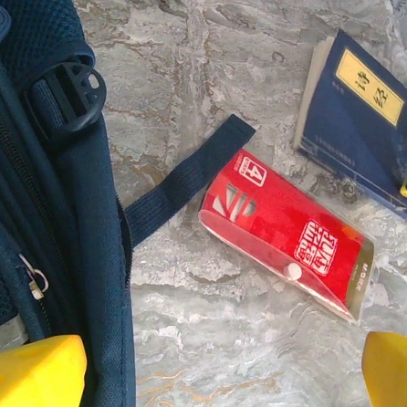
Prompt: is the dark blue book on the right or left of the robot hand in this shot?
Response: Right.

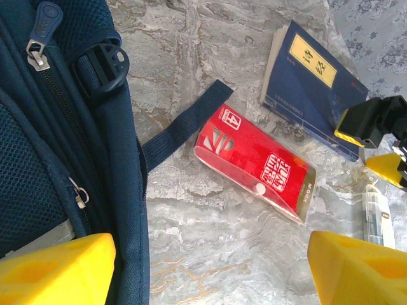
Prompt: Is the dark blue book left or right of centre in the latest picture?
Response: Right.

